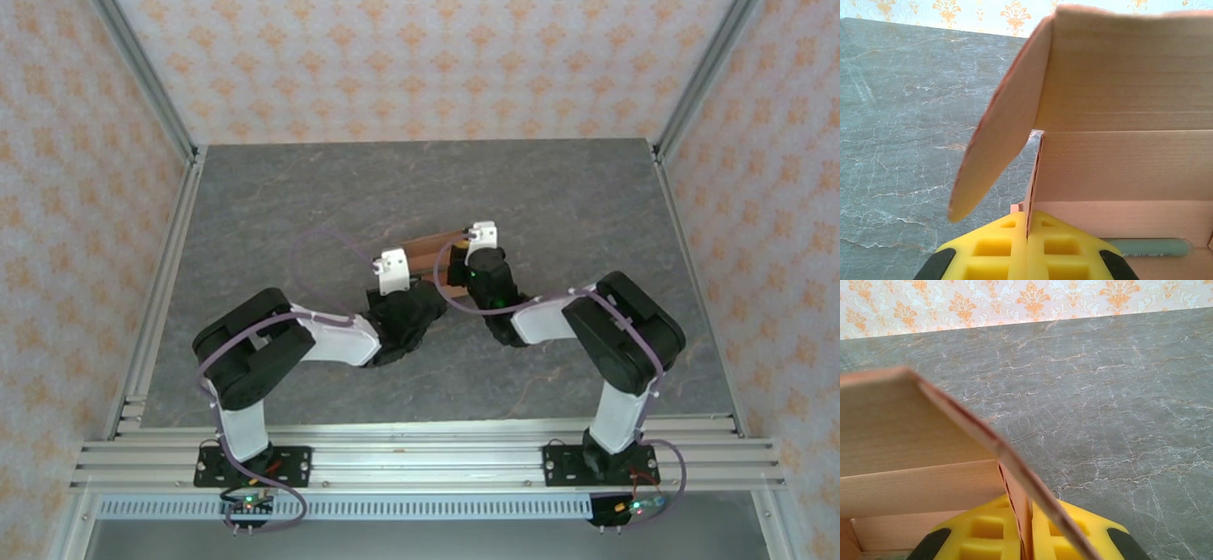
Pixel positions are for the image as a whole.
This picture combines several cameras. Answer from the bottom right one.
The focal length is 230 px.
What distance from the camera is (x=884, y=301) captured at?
47.1cm

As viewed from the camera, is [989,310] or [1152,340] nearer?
[1152,340]

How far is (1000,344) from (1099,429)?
23.8cm

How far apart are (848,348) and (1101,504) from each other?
612mm

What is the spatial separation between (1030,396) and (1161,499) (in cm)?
16.9

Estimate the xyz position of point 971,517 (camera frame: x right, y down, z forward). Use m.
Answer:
(-0.018, 0.031, 0.070)

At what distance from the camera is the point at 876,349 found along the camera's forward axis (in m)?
0.474

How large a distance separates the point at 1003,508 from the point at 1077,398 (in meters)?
0.198

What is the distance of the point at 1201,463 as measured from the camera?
179 millimetres

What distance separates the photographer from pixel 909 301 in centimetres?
45.8

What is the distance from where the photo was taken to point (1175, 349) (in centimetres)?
28.7

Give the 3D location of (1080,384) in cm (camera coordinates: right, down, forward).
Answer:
(6.2, -4.1, 27.3)

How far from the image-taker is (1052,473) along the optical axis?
0.198 metres

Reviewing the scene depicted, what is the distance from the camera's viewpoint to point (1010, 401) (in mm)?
275

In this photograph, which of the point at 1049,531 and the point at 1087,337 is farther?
the point at 1087,337

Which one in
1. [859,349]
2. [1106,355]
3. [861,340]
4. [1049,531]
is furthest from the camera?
[861,340]

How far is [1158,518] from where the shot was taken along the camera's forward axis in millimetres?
158

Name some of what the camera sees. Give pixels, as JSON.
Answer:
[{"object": "paper box", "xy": [904, 432]}]
